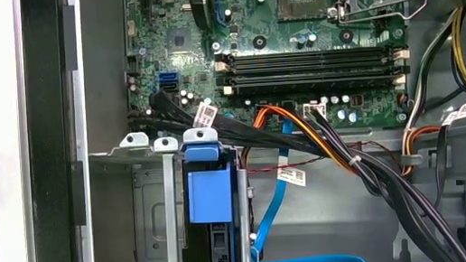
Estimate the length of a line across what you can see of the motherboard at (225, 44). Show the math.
Physical size ≈ 24.7 cm
Edge pixels: (126, 44), (405, 44)
Size in the image = 405 - 126 = 279 px
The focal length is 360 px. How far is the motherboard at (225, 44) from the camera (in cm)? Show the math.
Distance from the camera = focal length * physical size / size in the image = 360 * 24.7 / 279 = 31.9 cm
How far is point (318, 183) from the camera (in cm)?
33.8
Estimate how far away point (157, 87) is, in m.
0.326
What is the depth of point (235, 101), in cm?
32.0
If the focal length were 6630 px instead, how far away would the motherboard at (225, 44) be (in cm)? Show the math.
Distance from the camera = focal length * physical size / size in the image = 6630 * 24.7 / 279 = 587.0 cm
